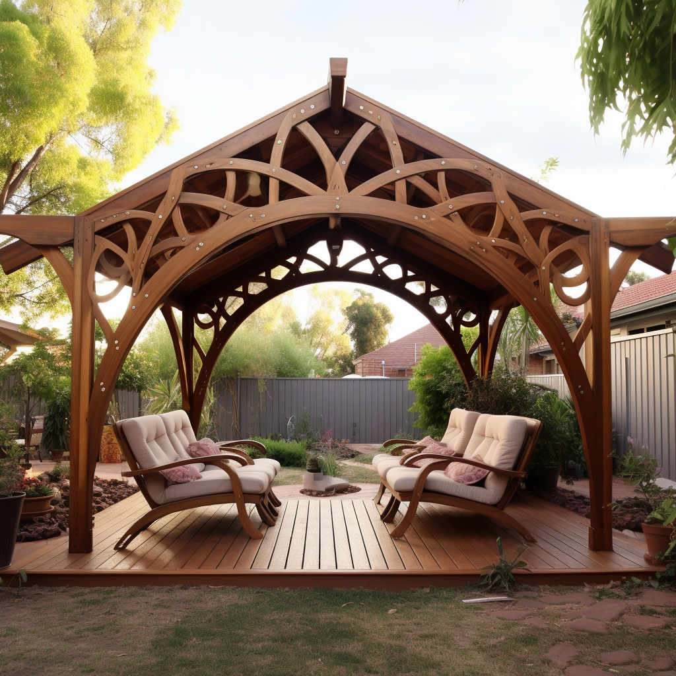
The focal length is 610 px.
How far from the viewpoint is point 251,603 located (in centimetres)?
354

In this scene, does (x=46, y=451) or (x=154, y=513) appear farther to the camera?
(x=46, y=451)

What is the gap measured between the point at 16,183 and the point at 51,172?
0.57 meters

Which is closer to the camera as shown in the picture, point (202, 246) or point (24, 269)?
point (202, 246)

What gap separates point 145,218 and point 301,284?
3.65 meters

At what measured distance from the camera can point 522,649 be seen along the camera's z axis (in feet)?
9.65

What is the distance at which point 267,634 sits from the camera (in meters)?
3.11

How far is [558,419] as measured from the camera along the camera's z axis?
23.1 feet

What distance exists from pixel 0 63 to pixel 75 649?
27.4 feet

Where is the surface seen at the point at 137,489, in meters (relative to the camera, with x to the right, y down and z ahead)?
(-2.40, 1.81, 7.34)

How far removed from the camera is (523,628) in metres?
3.19

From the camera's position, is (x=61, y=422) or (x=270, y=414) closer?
(x=61, y=422)

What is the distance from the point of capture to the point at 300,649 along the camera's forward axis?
2941mm

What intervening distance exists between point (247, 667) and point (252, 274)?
5.66 m

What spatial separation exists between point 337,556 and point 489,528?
1.54 meters

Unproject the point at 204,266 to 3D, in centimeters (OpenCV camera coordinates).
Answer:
(-152, -82, 702)

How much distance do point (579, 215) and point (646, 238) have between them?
52 cm

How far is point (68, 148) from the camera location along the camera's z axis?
1059 cm

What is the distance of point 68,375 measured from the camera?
412 inches

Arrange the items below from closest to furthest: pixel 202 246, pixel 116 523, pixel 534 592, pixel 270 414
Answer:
pixel 534 592
pixel 202 246
pixel 116 523
pixel 270 414

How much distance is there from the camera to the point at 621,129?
2121mm

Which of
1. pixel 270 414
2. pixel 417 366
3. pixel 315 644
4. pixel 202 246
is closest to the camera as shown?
pixel 315 644

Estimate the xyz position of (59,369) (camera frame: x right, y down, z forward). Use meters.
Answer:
(-4.41, 0.50, 9.72)
